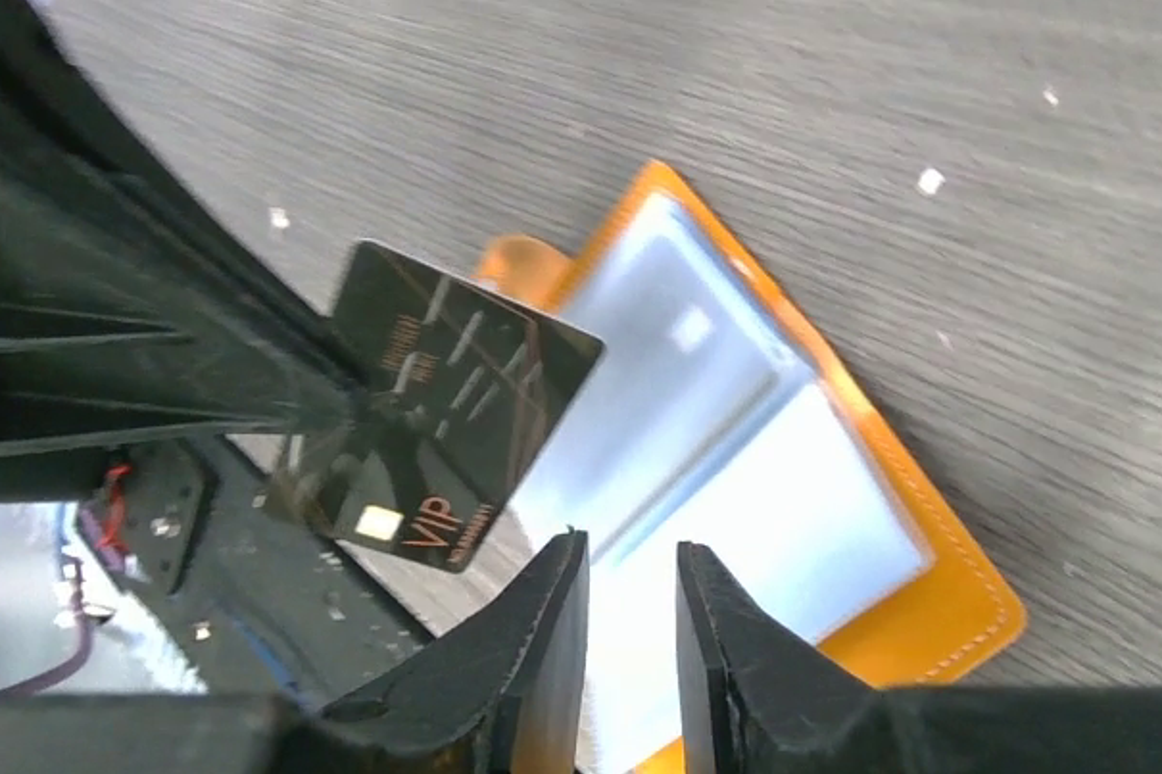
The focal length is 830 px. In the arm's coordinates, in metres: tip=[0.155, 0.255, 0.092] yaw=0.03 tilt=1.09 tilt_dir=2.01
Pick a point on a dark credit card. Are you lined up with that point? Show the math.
Dark credit card: pixel (438, 410)
Spot straight below the gripper: (772, 548)
Offset right in the image ≈ -0.049 m
Offset up in the image ≈ 0.029 m
Image right, in the arm's axes = (cos(yaw), sin(yaw)) = (cos(0.03), sin(0.03)) = (1.000, 0.030)
Image up, in the arm's axes = (-sin(yaw), cos(yaw)) = (-0.030, 1.000)
Move = offset right × image right + offset up × image up = -0.049 × (1.000, 0.030) + 0.029 × (-0.030, 1.000) = (-0.050, 0.028) m
Goal = tip + move = (0.155, 0.255) + (-0.050, 0.028) = (0.105, 0.283) m
Distance to move = √((-0.050)² + 0.028²) = 0.057 m
Lined up (within 0.02 m)? 0.057 ≥ 0.02, so no
